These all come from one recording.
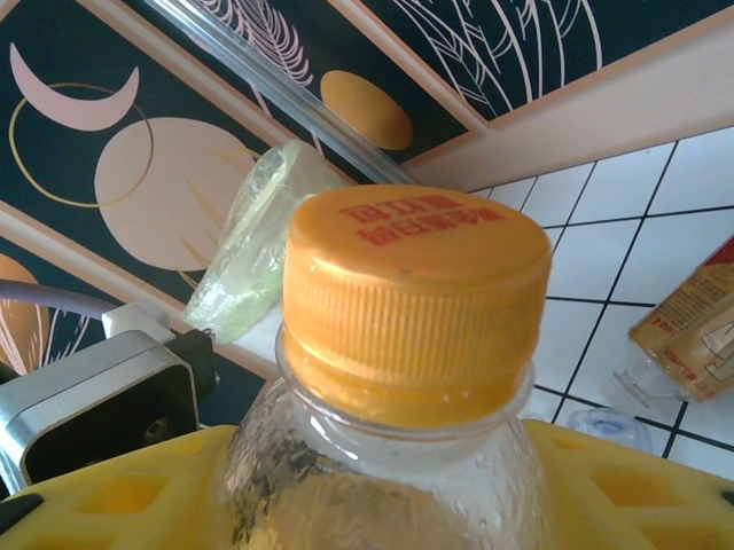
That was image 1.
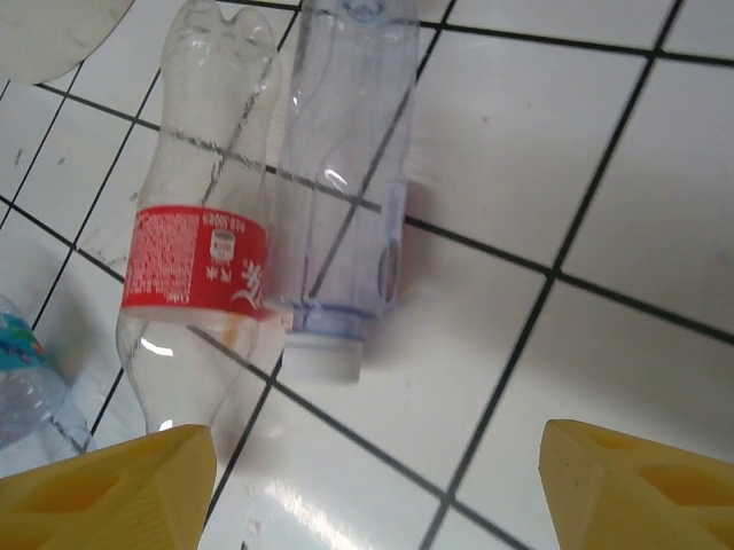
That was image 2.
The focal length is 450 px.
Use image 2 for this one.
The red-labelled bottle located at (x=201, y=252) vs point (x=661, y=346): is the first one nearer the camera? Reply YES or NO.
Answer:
NO
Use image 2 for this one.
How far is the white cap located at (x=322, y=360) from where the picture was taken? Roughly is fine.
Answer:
Around 17cm.
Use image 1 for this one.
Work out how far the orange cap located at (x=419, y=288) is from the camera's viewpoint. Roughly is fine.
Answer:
It's about 6cm away.
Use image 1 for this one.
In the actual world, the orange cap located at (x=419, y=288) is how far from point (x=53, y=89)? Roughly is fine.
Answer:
Just about 81cm.
